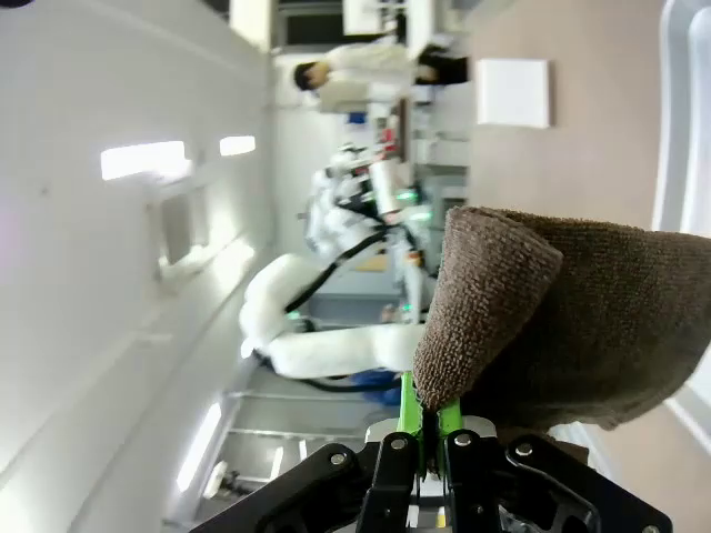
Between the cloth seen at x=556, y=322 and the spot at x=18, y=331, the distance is 2.08 metres.
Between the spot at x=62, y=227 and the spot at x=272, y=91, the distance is 4.53 metres.
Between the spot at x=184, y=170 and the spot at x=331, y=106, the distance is 3.40 metres.
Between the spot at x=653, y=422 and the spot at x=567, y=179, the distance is 0.34 metres.
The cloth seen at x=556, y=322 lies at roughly 0.12 metres from the camera.
